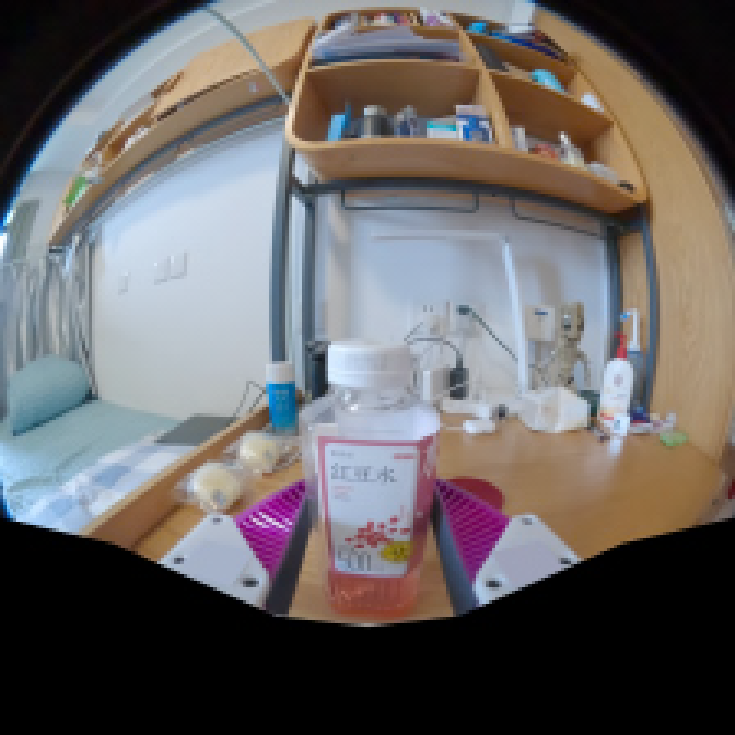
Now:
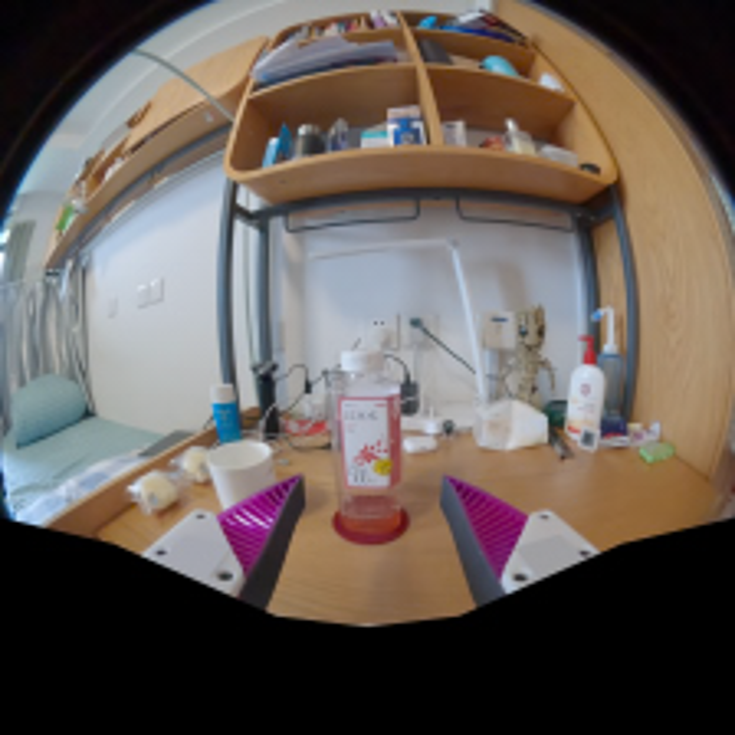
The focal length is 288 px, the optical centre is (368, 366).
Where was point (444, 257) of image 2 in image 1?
[495, 250]
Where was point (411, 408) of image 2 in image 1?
[462, 393]
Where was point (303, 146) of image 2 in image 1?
[372, 126]
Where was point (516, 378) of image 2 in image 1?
[556, 368]
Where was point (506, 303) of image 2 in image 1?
[544, 298]
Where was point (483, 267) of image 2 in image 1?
[525, 263]
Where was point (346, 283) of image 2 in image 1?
[396, 267]
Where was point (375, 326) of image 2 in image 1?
[424, 312]
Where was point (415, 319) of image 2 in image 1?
[463, 307]
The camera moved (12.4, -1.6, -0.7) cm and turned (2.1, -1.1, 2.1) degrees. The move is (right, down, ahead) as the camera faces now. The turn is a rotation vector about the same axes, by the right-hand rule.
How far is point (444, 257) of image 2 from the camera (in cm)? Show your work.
In image 1: (495, 250)
Lens distortion: too large to triangulate
Depth by eye ≈ 63.0 cm
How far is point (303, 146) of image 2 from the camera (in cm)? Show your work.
In image 1: (372, 126)
Lens distortion: too large to triangulate
Depth by eye ≈ 41.8 cm
